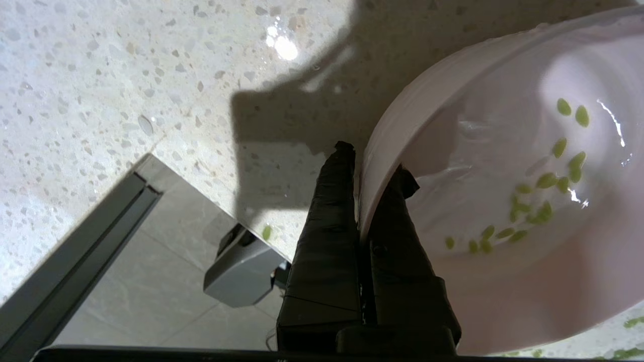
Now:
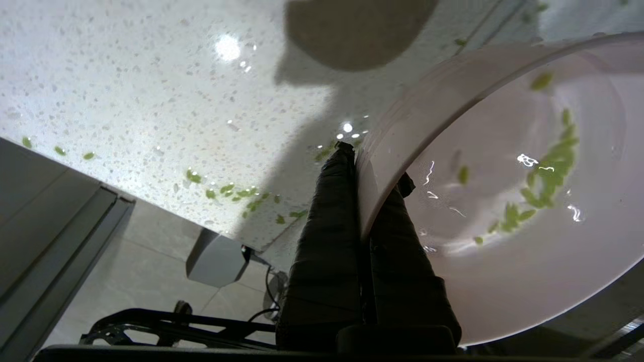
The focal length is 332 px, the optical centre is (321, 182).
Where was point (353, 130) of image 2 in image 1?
out of view
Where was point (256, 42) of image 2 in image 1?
out of view
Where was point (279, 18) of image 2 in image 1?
out of view
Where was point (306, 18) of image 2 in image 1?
out of view
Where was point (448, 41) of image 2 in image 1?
out of view
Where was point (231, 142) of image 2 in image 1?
hidden
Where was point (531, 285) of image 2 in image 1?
out of view
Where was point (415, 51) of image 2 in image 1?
out of view
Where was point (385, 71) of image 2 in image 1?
out of view
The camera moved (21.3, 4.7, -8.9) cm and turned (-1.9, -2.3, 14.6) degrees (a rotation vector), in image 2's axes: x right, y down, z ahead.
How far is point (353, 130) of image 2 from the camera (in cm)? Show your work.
Same point in image 1: out of view, so can't triangulate
Depth ≈ 28.7 cm
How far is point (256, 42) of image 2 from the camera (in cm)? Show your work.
Same point in image 1: out of view, so can't triangulate
Depth ≈ 23.7 cm
